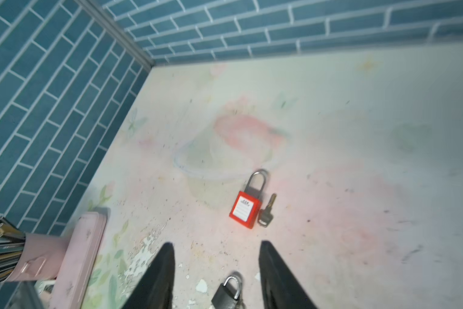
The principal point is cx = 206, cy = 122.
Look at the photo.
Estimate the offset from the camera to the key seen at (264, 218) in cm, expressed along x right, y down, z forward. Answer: (8.3, 12.7, 33.6)
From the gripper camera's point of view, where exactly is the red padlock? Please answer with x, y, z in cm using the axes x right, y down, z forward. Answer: (5.7, 10.6, 34.1)
